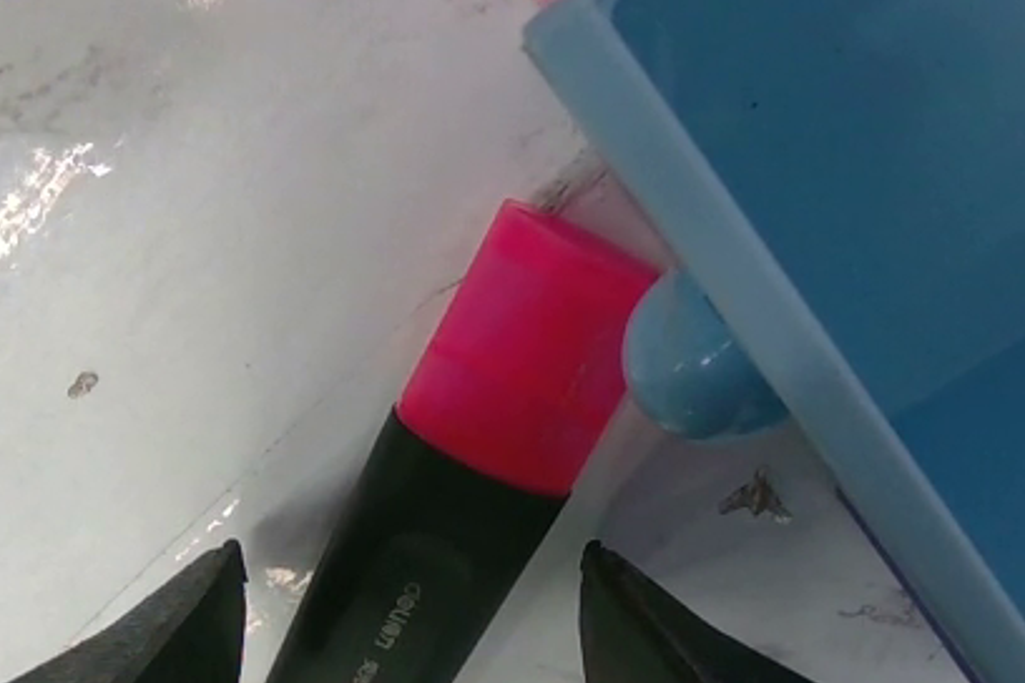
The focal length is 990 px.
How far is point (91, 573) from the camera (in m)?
0.162
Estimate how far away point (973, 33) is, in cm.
11.9
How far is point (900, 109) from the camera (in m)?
0.123
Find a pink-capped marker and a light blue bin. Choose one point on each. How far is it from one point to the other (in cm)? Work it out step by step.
Pink-capped marker: pixel (513, 395), depth ≈ 12.9 cm
Light blue bin: pixel (905, 76), depth ≈ 12.1 cm
Gap in the image plane ≈ 6.2 cm
Depth gap = 12.9 - 12.1 = 0.8 cm
Distance = sqrt(gap in the image plane^2 + depth gap^2) = sqrt(6.2^2 + 0.8^2) = 6.3 cm
